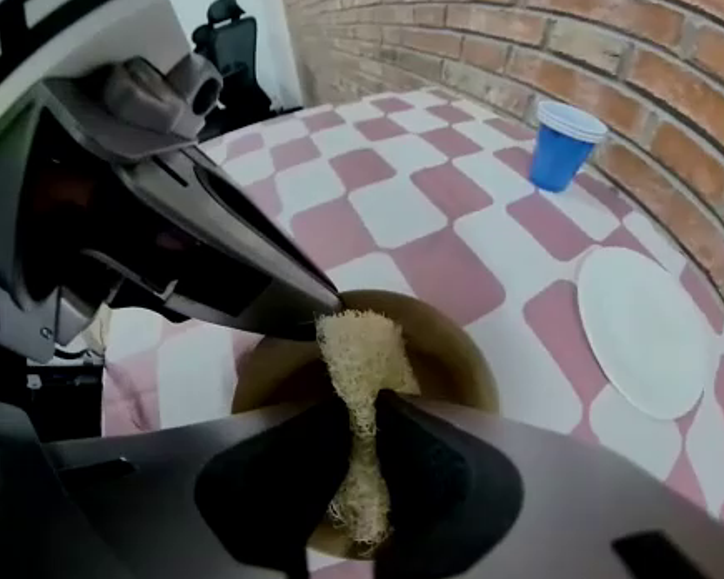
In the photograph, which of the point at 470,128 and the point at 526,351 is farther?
the point at 470,128

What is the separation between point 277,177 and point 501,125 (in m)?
0.366

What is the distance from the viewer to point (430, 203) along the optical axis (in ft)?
0.781

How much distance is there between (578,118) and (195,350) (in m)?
0.423

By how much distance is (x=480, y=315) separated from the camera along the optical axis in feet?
0.562

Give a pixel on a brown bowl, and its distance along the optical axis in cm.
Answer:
(456, 346), 12.6 cm

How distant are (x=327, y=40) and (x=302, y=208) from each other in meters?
1.365

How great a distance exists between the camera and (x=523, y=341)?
15.7 centimetres

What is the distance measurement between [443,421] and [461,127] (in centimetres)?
41.5

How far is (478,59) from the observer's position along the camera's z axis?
0.333m

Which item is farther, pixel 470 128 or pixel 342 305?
pixel 470 128

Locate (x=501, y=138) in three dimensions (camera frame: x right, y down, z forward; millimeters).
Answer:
(210, -221, 309)

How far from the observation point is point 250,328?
91 mm

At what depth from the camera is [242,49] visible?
3.590ft

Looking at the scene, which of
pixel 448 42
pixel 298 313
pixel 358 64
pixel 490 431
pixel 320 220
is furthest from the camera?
pixel 358 64

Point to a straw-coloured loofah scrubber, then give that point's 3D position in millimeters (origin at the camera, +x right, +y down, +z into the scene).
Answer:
(360, 346), at (-1, 23, 102)

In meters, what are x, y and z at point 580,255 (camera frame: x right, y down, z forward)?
(0.203, -0.028, 0.190)

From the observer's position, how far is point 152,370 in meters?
0.168

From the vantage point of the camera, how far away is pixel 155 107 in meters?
0.058
